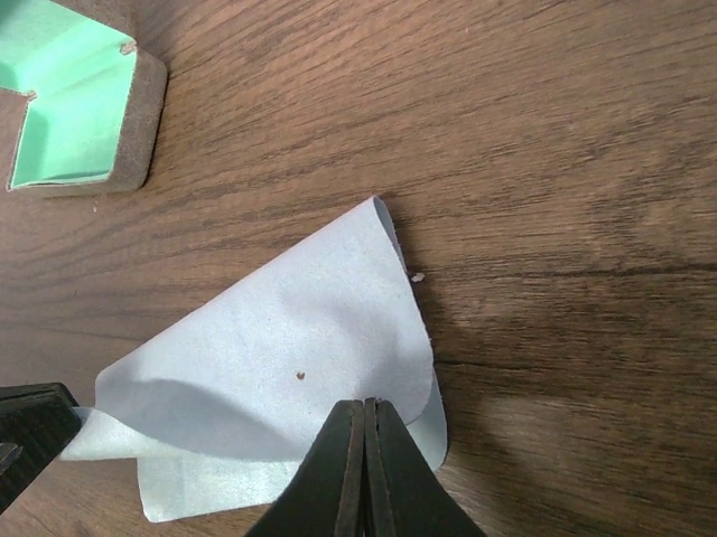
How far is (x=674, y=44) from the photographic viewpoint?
0.086m

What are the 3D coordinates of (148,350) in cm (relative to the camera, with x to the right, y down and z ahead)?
(-7.9, 3.1, 16.6)

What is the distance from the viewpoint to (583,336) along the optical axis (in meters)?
0.088

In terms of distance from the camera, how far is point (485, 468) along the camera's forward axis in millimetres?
96

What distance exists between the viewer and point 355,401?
9.1cm

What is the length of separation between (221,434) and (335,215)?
76 millimetres

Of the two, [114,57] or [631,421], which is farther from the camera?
[114,57]

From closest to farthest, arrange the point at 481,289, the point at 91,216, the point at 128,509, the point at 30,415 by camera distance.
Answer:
the point at 481,289 < the point at 30,415 < the point at 128,509 < the point at 91,216

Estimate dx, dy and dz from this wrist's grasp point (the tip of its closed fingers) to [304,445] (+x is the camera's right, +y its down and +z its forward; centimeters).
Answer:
(-1.6, 1.4, 2.3)

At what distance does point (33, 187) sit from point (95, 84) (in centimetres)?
7.7

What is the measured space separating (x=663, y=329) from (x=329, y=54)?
0.125 meters

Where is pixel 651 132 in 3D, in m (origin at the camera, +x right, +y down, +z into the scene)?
(0.059, -0.027, 0.086)

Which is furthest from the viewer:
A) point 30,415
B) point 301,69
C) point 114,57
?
point 114,57

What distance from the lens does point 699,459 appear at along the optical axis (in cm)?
7.5

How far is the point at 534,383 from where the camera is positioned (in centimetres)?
9.2

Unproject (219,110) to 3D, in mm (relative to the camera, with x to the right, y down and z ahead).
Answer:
(-57, -66, 182)

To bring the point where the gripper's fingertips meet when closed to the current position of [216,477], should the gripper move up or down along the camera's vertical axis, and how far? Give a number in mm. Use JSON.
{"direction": "down", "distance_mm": 34}

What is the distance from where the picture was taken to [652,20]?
0.089m

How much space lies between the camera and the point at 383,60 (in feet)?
0.431

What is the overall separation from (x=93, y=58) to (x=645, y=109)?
0.251 metres

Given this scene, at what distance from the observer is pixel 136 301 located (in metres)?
0.199

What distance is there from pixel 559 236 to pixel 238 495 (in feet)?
0.394

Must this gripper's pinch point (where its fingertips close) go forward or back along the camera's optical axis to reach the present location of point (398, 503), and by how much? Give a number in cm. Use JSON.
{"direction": "back", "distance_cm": 3.9}

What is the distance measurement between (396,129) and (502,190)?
0.126 ft

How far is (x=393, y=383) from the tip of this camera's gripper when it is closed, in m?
0.015

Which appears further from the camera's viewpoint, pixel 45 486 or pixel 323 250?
pixel 45 486
